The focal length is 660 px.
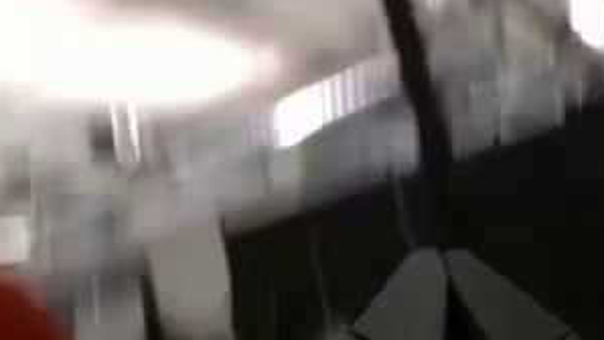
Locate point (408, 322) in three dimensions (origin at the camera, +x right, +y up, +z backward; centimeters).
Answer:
(1.2, -1.7, -7.5)

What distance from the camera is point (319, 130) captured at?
3599 mm

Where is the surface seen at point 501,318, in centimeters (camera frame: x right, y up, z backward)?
(2.3, -1.7, -7.5)

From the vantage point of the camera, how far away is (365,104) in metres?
3.529

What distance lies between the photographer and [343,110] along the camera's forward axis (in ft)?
11.725

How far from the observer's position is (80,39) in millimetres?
3193

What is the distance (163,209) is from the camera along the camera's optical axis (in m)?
3.621

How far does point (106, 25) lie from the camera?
3.183 meters

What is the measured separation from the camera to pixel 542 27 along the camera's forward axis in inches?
124.67

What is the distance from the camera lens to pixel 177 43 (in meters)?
3.400

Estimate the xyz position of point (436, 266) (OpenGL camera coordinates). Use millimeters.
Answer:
(19, -14, -92)

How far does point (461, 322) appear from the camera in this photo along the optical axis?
0.081 metres
